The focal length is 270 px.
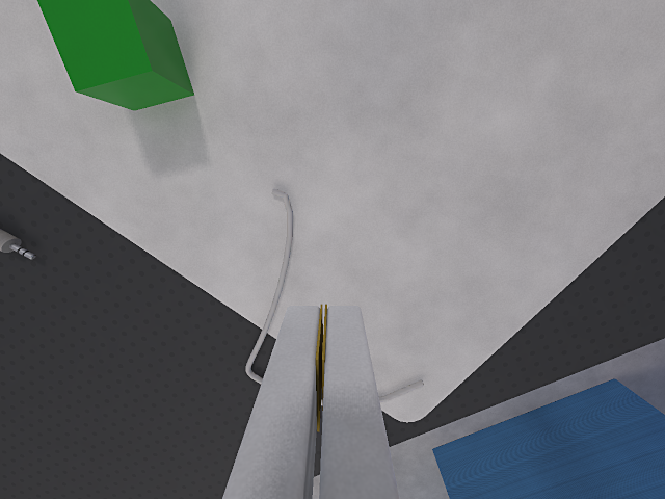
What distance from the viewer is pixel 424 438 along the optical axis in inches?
38.00

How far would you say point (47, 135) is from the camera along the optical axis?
0.157 m

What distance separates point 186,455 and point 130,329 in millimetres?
115

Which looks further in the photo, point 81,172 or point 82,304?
point 82,304

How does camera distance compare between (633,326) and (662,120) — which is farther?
(633,326)

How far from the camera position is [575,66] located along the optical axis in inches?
5.67

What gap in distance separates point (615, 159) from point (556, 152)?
0.034m

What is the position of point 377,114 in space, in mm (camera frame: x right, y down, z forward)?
(25, -74, 151)

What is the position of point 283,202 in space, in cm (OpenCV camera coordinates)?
(-3.0, -2.8, 16.5)

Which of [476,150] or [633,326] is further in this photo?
[633,326]

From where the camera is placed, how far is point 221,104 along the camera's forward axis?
15.1cm

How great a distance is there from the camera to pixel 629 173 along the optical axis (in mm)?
157

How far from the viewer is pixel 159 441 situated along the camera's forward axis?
21.4cm

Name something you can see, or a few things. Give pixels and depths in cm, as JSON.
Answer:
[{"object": "block", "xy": [118, 51], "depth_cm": 11.4}]

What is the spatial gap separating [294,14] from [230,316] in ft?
0.586

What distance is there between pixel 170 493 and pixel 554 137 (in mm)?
378

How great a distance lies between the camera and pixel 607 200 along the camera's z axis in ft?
0.530

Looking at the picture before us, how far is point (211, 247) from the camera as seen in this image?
0.172 metres
